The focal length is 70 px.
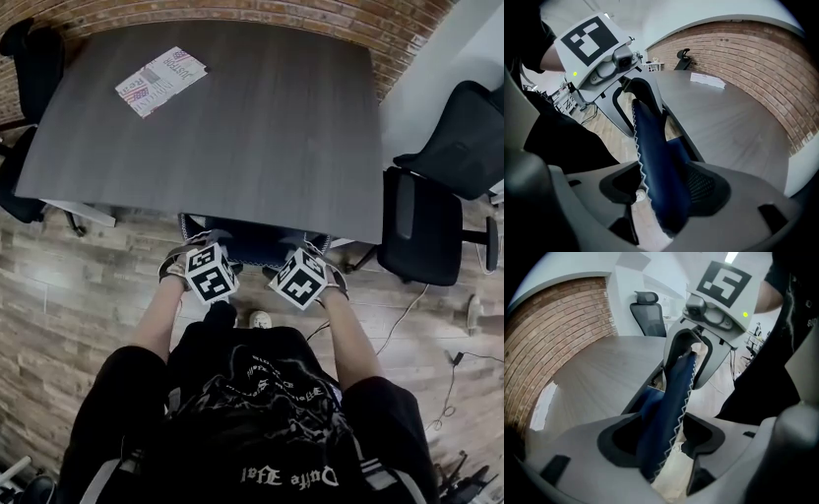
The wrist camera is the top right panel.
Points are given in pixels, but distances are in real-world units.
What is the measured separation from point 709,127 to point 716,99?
0.199m

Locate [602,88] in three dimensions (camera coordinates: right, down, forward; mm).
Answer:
(-85, -54, 84)

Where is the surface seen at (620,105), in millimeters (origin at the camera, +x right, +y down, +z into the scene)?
(-989, -512, 1646)

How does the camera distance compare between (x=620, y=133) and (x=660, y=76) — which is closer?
(x=660, y=76)

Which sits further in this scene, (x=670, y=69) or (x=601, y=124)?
(x=670, y=69)

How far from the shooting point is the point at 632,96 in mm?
1890

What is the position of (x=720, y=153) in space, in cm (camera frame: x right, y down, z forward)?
(13.0, 6.1, 13.3)

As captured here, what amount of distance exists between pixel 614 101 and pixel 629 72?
53 millimetres

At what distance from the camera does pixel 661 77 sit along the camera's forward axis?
0.518m

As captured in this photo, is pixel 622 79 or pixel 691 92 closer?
pixel 622 79

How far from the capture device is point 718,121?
0.641ft

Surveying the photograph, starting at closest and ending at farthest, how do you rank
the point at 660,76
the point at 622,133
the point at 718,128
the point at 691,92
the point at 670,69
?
the point at 718,128 < the point at 691,92 < the point at 660,76 < the point at 622,133 < the point at 670,69

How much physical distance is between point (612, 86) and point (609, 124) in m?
1.449

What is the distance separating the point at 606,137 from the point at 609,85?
1.271m

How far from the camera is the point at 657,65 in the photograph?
1829 mm

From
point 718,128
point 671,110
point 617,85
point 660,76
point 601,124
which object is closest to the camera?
point 617,85

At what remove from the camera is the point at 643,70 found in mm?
109

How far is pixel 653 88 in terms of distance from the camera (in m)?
0.123

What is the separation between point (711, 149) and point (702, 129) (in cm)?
5.3

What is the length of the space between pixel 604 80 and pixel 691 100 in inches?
11.03

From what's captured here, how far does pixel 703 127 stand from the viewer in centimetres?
18.3

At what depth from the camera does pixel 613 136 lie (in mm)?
1043

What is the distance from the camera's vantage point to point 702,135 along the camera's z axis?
0.551 feet
